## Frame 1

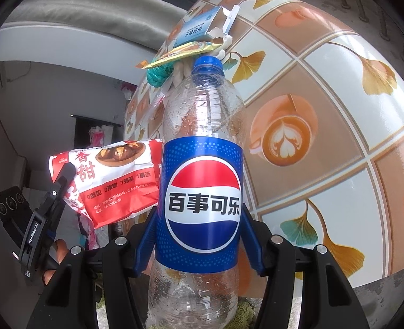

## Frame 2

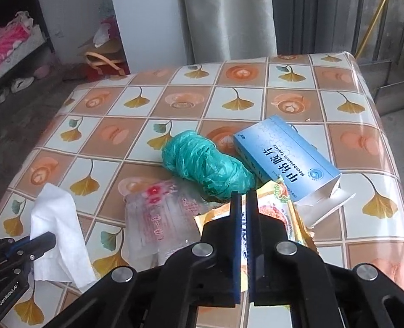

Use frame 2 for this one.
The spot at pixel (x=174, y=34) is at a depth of 848mm.
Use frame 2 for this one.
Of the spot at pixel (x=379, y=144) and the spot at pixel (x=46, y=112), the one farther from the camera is the spot at pixel (x=46, y=112).
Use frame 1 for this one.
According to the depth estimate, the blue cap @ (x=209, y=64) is 128mm from the camera.
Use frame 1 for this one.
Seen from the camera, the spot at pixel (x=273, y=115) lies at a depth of 129mm.
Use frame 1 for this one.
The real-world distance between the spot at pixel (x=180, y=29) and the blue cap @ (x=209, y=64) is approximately 381mm.
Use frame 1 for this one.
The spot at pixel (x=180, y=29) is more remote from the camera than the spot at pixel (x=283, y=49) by 230mm.
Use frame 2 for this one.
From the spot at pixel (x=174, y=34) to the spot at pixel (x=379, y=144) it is 780mm.
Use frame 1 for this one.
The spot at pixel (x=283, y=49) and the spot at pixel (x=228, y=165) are 141mm apart.
